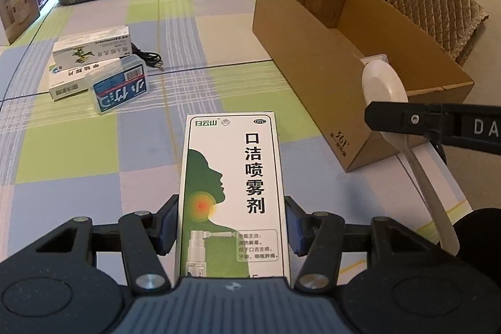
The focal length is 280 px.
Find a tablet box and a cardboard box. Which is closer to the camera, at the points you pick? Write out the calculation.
Tablet box: at (230, 206), depth ≈ 13.7 cm
Cardboard box: at (301, 12), depth ≈ 34.3 cm
Comparison: 13.7 < 34.3
Closer to the camera: tablet box
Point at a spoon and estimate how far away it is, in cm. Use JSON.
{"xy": [380, 81], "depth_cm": 16.7}
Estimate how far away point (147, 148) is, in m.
0.333
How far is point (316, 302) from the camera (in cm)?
5.2
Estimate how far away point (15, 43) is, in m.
0.454
